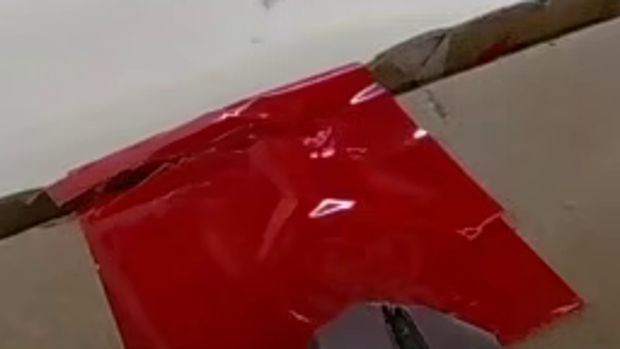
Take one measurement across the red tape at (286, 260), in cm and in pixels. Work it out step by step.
Actual size ≈ 5.1 cm
Edges: (122, 334), (471, 177)
Apparent size = √((471 − 122)² + (334 − 177)²) = 383 px
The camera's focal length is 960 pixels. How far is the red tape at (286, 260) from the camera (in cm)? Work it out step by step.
Depth = focal length × actual size / apparent size = 960 × 5.1 / 383 = 12.8 cm
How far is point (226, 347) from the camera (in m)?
0.111
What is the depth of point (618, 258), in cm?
12.3
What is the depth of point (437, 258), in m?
0.120
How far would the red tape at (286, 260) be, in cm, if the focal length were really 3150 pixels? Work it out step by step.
Depth = focal length × actual size / apparent size = 3150 × 5.1 / 383 = 41.9 cm
